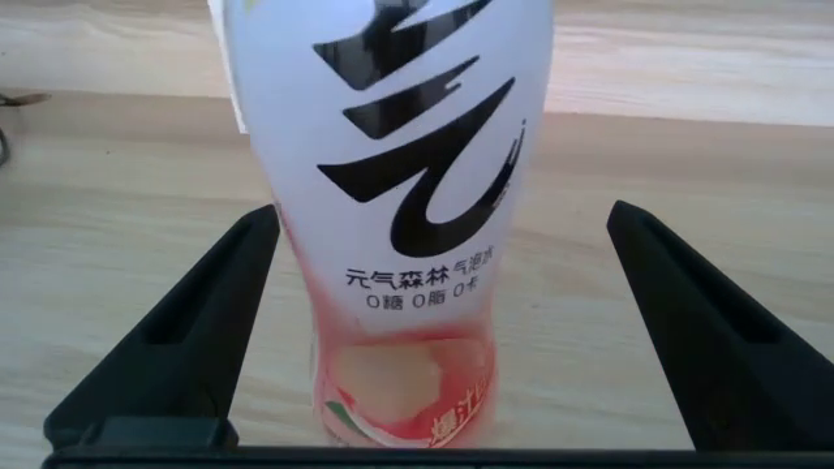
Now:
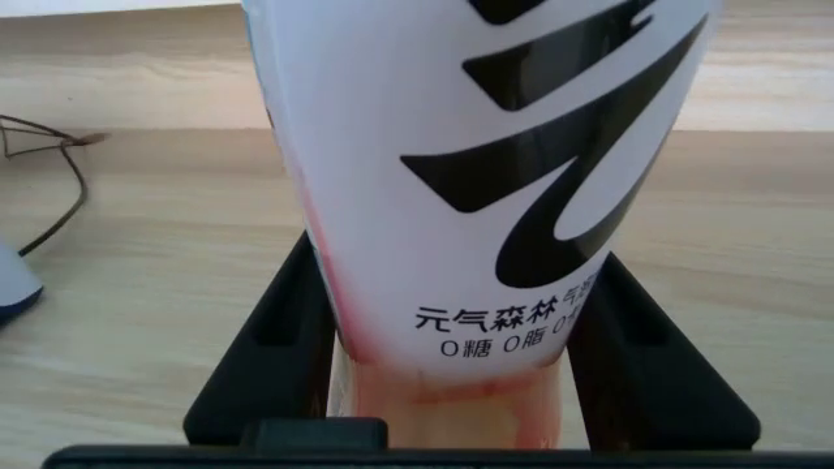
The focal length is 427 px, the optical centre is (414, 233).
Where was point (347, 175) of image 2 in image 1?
moved
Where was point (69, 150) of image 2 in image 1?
[2, 110]
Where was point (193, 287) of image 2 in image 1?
[115, 265]
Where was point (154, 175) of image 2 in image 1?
[93, 141]
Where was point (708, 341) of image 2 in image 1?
hidden
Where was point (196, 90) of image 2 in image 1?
[147, 51]
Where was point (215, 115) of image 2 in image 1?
[169, 80]
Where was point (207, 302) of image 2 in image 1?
[128, 283]
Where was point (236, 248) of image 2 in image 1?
[171, 223]
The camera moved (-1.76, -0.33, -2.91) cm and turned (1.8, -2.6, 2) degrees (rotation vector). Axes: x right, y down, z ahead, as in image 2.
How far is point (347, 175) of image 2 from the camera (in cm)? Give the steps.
Same point in image 1: it moved, so can't triangulate
Estimated depth ≈ 5.7 cm
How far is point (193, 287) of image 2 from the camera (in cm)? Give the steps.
Same point in image 1: (115, 265)
Lens distortion: small
With the camera's turn undone = (115, 265) rotated by (-1.8, 2.6, -2) degrees = (144, 287)
Parallax in x = 144 − 193 = -49 px
Pixels from centre = 144 − 414 = -270 px
Depth = (focal length × move right − pixels from centre × move ahead) ÷ parallax = (427 × (-1.76) − (-270) × (-2.91)) ÷ (-49) = (-751.52 − 785.7) ÷ (-49) = -1537.22 ÷ (-49) = 31.4 cm
